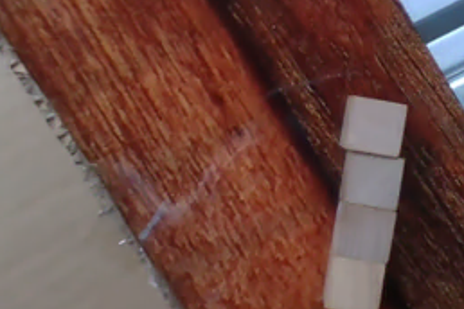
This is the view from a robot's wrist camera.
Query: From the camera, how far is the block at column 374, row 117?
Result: About 0.290 m from the camera.
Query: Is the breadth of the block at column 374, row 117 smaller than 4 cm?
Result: Yes
